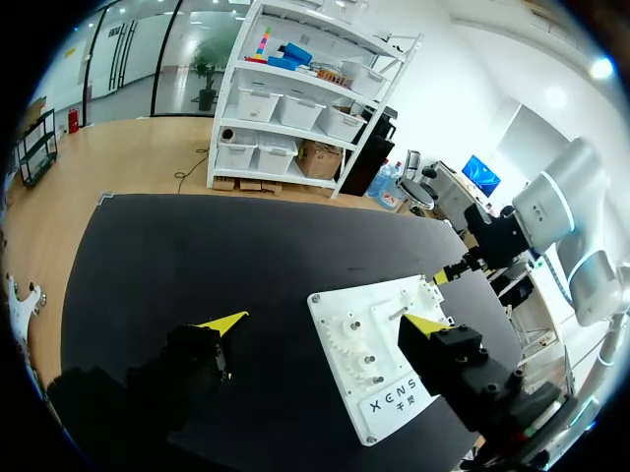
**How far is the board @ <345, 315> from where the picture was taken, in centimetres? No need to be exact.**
30 cm

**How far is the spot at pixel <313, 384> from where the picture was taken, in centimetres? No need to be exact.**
22 cm

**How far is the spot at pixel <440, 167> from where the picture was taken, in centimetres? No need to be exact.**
255 cm

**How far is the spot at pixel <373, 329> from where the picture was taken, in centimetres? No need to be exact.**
30 cm

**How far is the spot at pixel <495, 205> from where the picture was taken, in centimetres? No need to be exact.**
222 cm

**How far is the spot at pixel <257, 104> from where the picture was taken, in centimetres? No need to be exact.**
101 cm

